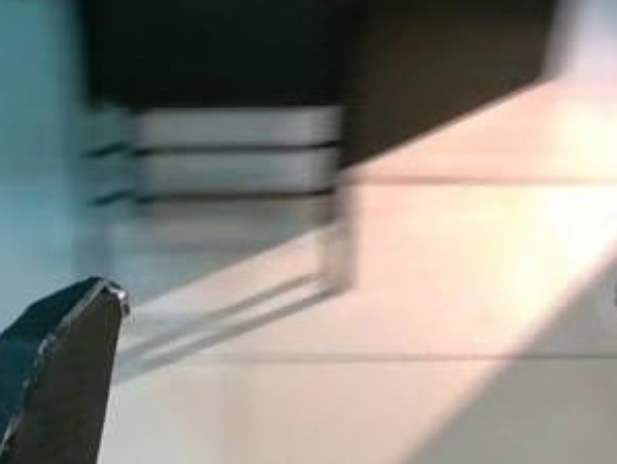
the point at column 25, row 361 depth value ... 0.084 m
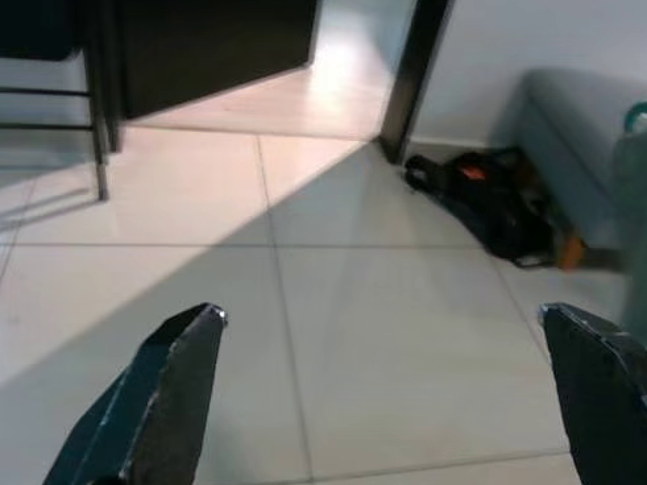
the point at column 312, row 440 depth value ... 0.881 m
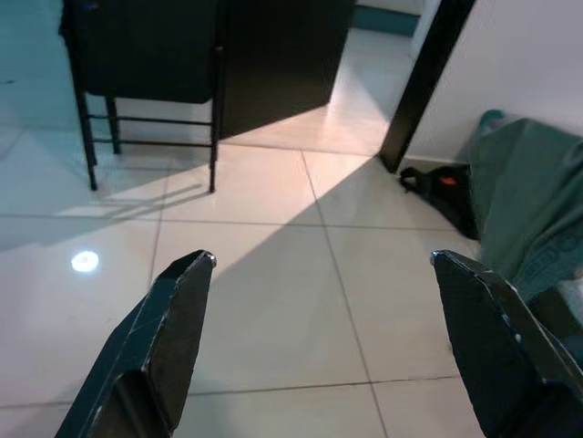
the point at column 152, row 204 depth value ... 1.153 m
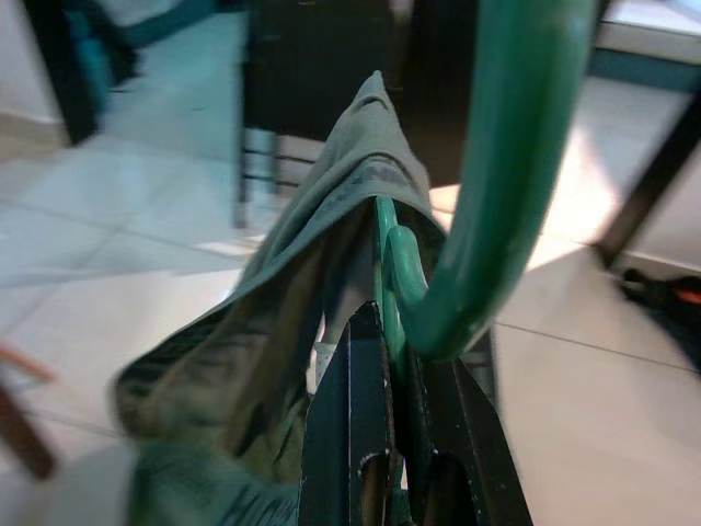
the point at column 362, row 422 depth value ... 0.067 m
